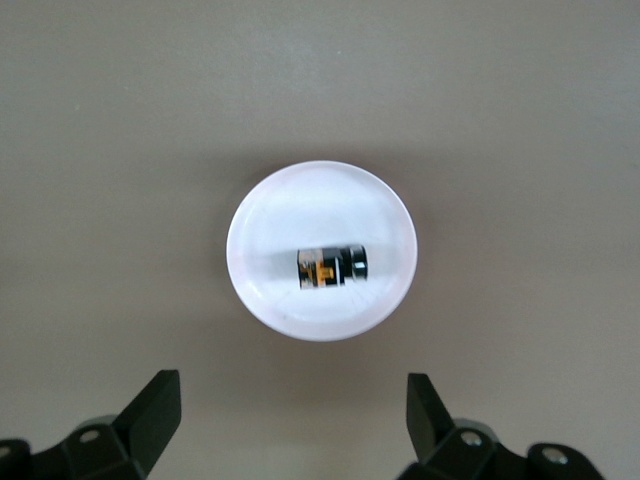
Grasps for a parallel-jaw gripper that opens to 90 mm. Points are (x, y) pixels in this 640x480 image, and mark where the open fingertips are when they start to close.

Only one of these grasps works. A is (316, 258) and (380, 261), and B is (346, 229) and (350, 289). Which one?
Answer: B

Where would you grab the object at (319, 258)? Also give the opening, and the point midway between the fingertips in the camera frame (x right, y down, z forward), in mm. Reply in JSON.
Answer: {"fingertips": [[291, 261], [371, 252]], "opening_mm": 80, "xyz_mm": [9, 15, 390]}

